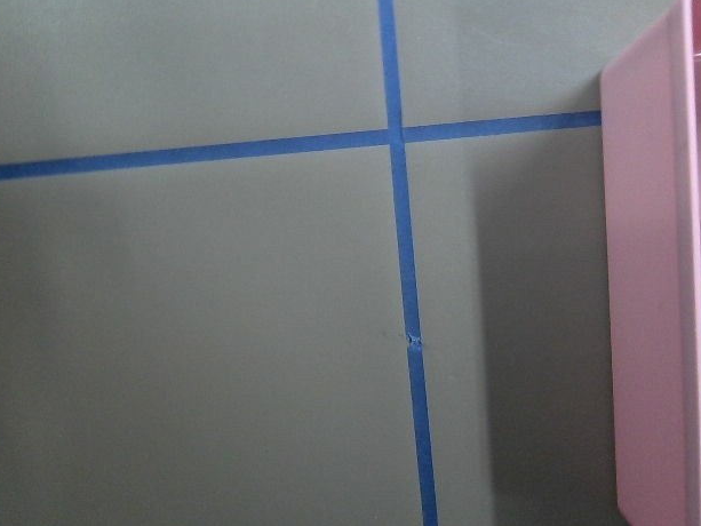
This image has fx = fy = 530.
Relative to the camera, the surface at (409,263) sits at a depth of 35.4 cm.
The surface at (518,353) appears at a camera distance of 35.6 cm.
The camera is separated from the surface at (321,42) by 34.7 cm.
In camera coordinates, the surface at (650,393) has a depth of 31.1 cm.
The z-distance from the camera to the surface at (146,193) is 35.5 cm.
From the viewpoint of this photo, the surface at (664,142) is 27.0 cm away.
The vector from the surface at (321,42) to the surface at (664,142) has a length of 21.1 cm.
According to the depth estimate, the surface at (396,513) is 36.4 cm from the camera.
